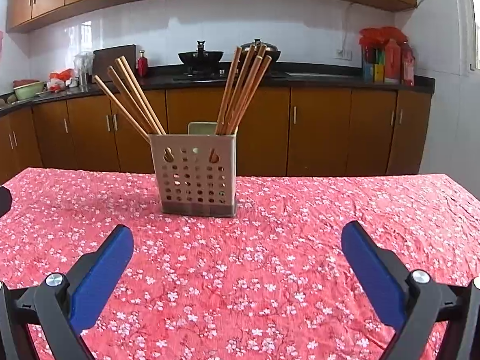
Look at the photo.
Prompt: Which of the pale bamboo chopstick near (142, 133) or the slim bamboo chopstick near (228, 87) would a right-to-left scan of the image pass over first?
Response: The slim bamboo chopstick.

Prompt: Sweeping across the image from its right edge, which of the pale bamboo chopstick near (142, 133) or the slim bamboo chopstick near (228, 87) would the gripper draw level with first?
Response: The slim bamboo chopstick.

